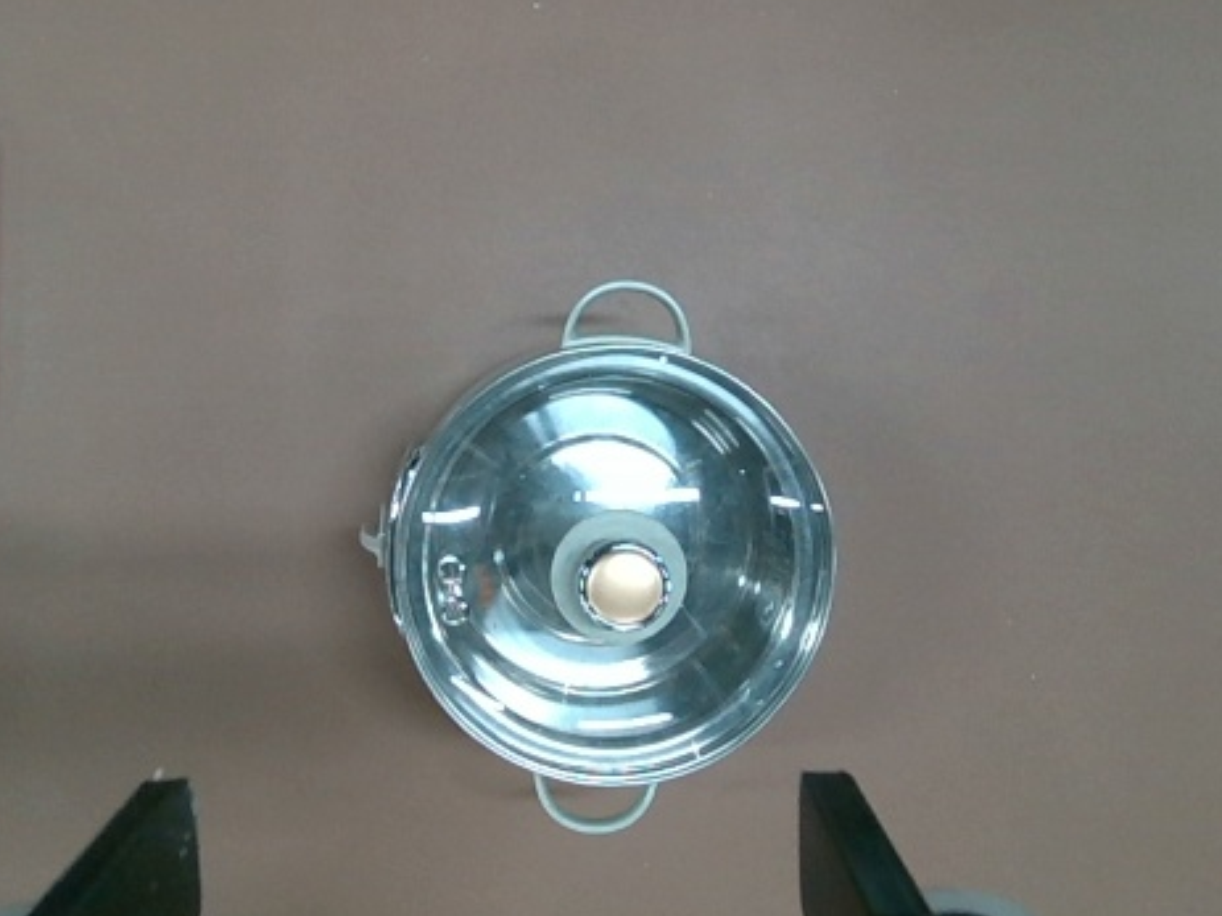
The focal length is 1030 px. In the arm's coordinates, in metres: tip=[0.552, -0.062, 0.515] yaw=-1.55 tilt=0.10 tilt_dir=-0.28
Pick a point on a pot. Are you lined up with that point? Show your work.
Pot: pixel (603, 547)
Going straight down, the gripper lands at: (519, 505)
Offset right in the image ≈ 0.042 m
Offset up in the image ≈ -0.010 m
Image right, in the arm's axes = (cos(yaw), sin(yaw)) = (cos(-1.55), sin(-1.55)) = (0.021, -1.000)
Image up, in the arm's axes = (-sin(yaw), cos(yaw)) = (1.000, 0.021)
Move = offset right × image right + offset up × image up = 0.042 × (0.021, -1.000) + (-0.010) × (1.000, 0.021) = (-0.009, -0.042) m
Goal = tip + move = (0.552, -0.062) + (-0.009, -0.042) = (0.543, -0.104) m
Length of the move = √((-0.009)² + (-0.042)²) = 0.043 m
Lined up (within 0.02 m)? 0.043 ≥ 0.02, so no
